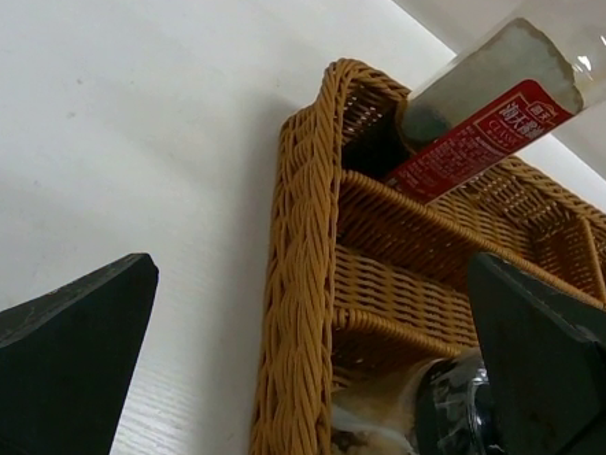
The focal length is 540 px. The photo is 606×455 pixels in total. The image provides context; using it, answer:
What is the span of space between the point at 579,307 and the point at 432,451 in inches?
4.30

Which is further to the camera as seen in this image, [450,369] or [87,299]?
[450,369]

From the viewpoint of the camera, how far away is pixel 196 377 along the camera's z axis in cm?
26.3

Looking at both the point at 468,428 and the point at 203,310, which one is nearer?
the point at 468,428

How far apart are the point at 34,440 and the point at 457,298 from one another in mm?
332

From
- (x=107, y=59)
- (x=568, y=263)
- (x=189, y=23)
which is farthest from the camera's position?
(x=568, y=263)

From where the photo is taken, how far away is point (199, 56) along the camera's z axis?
1.187 ft

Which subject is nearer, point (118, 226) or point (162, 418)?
point (162, 418)

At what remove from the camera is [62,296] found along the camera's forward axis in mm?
110

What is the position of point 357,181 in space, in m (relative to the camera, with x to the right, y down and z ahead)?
(0.030, -0.026, 0.298)

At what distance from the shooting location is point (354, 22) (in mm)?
501

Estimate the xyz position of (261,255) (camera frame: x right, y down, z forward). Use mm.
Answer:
(-24, 16, 317)

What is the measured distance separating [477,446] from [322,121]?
0.631ft

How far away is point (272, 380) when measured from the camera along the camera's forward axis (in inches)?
10.34

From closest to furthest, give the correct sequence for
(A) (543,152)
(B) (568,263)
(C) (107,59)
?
(C) (107,59)
(B) (568,263)
(A) (543,152)

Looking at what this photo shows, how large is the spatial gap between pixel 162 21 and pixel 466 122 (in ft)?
0.71

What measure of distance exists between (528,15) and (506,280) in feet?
0.62

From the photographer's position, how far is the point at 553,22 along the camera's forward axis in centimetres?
24.3

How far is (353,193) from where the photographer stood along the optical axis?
1.006ft

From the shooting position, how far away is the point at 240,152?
344 mm

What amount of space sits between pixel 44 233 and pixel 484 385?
0.20 m

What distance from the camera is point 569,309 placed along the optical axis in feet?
0.32

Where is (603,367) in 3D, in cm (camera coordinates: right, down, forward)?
(4.4, 2.0, 7.6)
